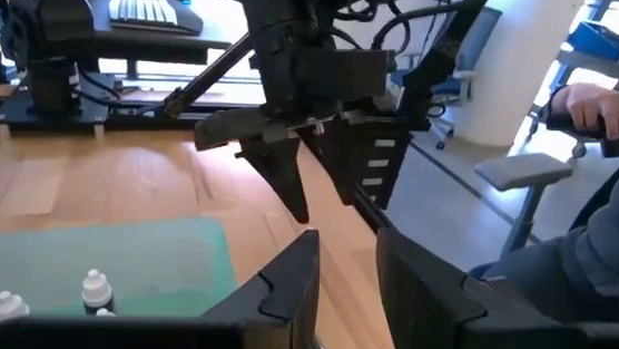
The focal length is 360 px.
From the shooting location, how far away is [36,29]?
1.349 ft

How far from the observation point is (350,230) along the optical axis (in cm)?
41.7

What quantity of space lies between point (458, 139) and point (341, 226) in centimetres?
297.8

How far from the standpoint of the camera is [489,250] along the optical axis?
1785 mm

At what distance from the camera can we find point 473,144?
3.07m

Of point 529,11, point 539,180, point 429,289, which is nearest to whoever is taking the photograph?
point 429,289

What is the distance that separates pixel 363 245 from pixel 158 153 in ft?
0.97

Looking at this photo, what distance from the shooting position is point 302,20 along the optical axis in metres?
0.28

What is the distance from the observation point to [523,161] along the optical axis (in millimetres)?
878

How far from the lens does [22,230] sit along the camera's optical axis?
0.33m

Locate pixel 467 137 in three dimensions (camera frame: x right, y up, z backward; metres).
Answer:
(1.283, 0.299, -2.953)

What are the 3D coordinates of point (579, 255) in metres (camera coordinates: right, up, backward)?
(0.453, -0.136, -0.601)

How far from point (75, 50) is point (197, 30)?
1.332 feet

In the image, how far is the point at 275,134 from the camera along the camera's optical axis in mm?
273

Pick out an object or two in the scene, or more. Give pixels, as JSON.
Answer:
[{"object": "person", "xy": [602, 123]}]

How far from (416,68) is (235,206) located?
42.8cm

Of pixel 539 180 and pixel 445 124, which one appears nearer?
pixel 539 180

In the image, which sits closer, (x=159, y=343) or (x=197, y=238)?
(x=159, y=343)
